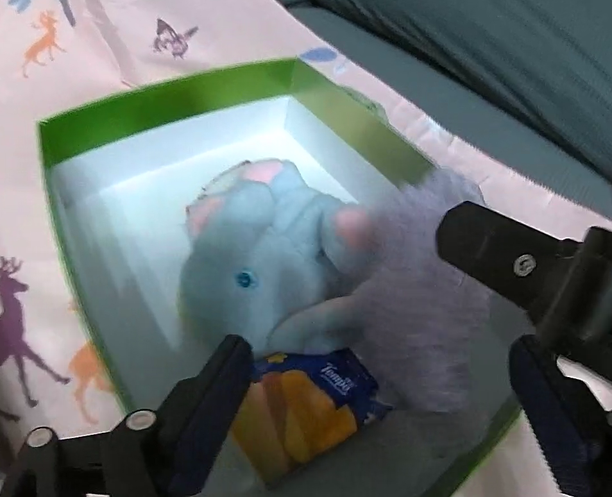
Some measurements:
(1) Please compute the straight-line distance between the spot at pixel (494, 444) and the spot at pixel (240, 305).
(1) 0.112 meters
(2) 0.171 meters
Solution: (1) 0.112 meters
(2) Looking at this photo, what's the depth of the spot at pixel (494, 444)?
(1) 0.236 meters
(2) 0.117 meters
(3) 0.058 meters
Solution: (2) 0.117 meters
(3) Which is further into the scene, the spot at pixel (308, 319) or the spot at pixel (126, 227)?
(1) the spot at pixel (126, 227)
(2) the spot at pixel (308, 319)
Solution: (1) the spot at pixel (126, 227)
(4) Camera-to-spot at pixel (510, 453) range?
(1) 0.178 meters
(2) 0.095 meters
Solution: (1) 0.178 meters
